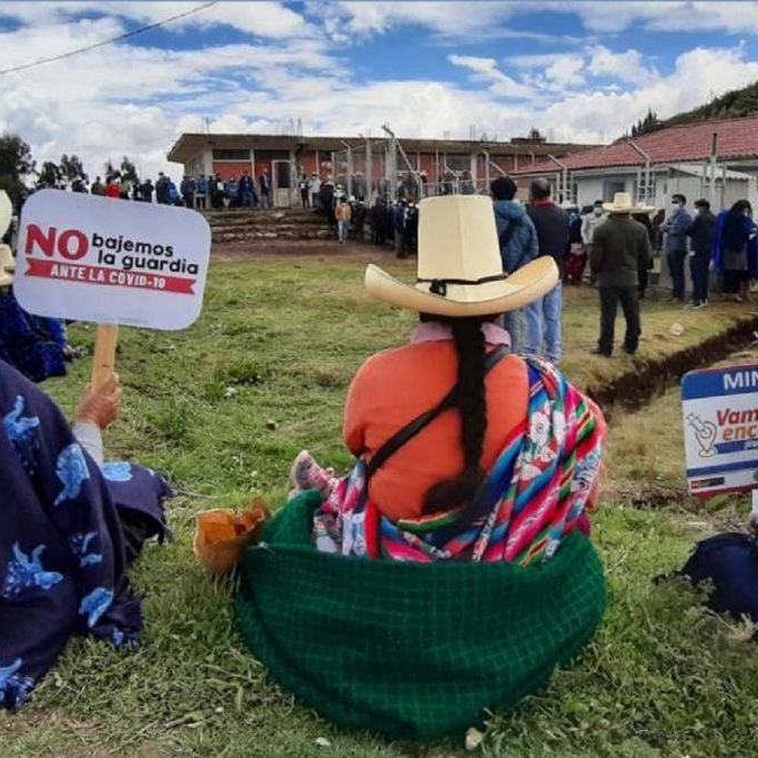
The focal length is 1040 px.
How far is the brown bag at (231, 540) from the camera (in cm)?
329.1
